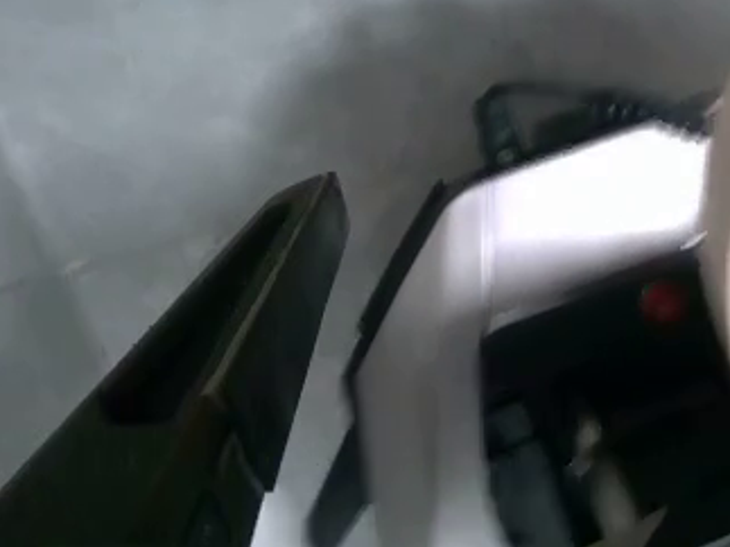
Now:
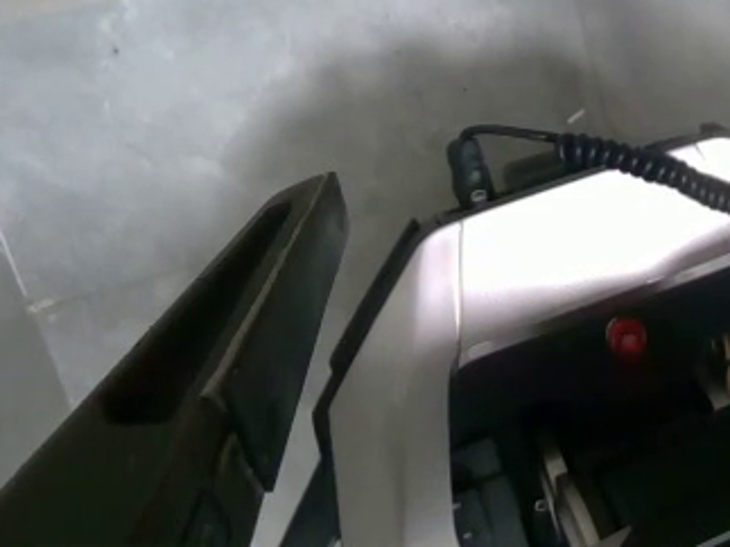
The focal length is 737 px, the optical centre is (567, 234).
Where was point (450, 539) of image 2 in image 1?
[482, 505]
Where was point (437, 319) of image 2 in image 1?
[465, 283]
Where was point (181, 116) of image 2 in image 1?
[204, 73]
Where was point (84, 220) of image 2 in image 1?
[111, 181]
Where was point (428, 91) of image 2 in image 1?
[456, 44]
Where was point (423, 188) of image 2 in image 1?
[455, 145]
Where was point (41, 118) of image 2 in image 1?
[63, 77]
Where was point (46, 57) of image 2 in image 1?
[64, 14]
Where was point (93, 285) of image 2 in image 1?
[123, 247]
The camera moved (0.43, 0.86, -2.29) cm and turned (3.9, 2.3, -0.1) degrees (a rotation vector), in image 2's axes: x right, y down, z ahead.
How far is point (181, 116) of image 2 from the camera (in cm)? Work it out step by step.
Match in image 1: (204, 73)
Lens distortion: small
With the camera's turn undone = (204, 73) rotated by (-3.9, -2.3, 0.1) degrees = (172, 121)
Shift in x = 172 - 181 = -9 px, too small to triangulate
Depth by eye: about 62.4 cm
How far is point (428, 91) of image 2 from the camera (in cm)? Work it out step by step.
Match in image 1: (456, 44)
Lens distortion: small
With the camera's turn undone = (456, 44) rotated by (-3.9, -2.3, 0.1) degrees = (428, 95)
Shift in y = 95 - 91 = 4 px, too small to triangulate
Depth by eye: about 67.3 cm
